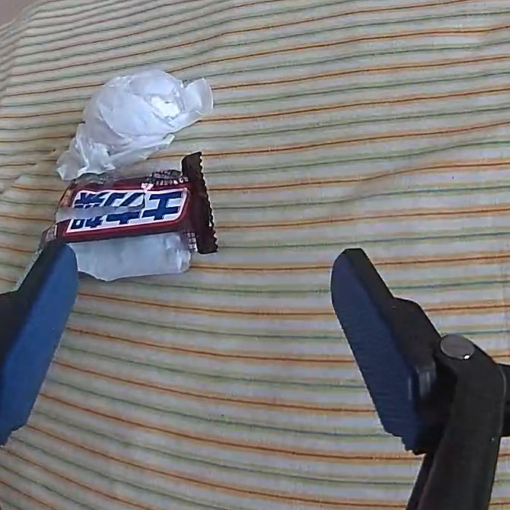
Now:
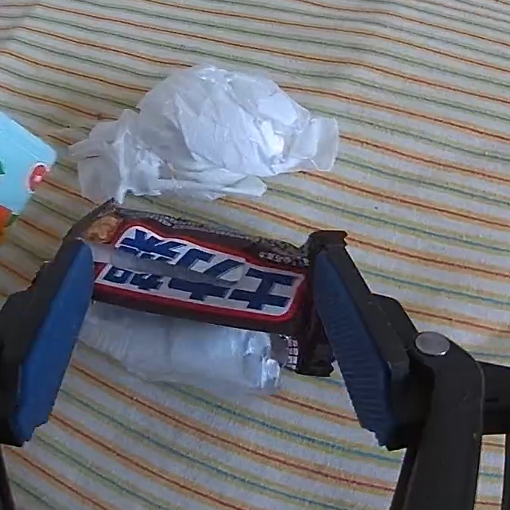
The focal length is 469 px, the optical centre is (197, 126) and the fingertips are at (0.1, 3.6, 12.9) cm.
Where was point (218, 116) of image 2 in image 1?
[124, 105]
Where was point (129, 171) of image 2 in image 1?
[89, 159]
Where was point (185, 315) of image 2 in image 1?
[123, 235]
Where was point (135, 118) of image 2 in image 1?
[84, 126]
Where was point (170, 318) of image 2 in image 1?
[116, 240]
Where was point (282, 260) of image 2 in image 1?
[171, 182]
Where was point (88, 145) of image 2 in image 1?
[63, 155]
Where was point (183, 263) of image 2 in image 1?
[109, 203]
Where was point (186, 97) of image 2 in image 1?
[102, 101]
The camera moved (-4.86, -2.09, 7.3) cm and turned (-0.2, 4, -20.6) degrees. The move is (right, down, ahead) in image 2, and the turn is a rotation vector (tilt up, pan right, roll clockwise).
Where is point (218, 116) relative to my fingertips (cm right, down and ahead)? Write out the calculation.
Same point in image 1: (124, 105)
Lens distortion: small
Without the rotation = (124, 105) rotated by (0.2, -4, 20.6) degrees = (103, 73)
Disparity in x = 103 − 218 = -115 px
Pixels from centre = 103 − 197 = -94 px
Depth = (focal length × move right − pixels from centre × move ahead) / disparity = (469 × (-4.86) − (-94) × 7.3) / (-115) = (-2279.34 − (-686.2)) / (-115) = -1593.14 / (-115) = 13.9 cm
Right of the camera = (x − centre x) × depth / focal length = (218 − 197) × 13.9 / 469 = 0.6 cm
Down from the camera = (y − centre y) × depth / focal length = (116 − 126) × 13.9 / 469 = -0.3 cm
Offset = (right, down, depth) − fingertips = (0.6, -0.3, 13.9) − (0.1, 3.6, 12.9) = (0.5, -3.9, 1.0) cm
If I closed now, would that point be between the fingertips? no
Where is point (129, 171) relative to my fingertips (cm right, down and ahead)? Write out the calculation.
Same point in image 1: (89, 159)
Lens distortion: small
Without the rotation = (89, 159) rotated by (0.2, -4, 20.6) degrees = (50, 111)
Disparity in x = 50 − 129 = -79 px
Pixels from centre = 50 − 197 = -147 px
Depth = (focal length × move right − pixels from centre × move ahead) / disparity = (469 × (-4.86) − (-147) × 7.3) / (-79) = (-2279.34 − (-1073.1)) / (-79) = -1206.24 / (-79) = 15.3 cm
Right of the camera = (x − centre x) × depth / focal length = (129 − 197) × 15.3 / 469 = -2.2 cm
Down from the camera = (y − centre y) × depth / focal length = (171 − 126) × 15.3 / 469 = 1.5 cm
Offset = (right, down, depth) − fingertips = (-2.2, 1.5, 15.3) − (0.1, 3.6, 12.9) = (-2.3, -2.1, 2.4) cm
If I closed now, would that point be between the fingertips? no
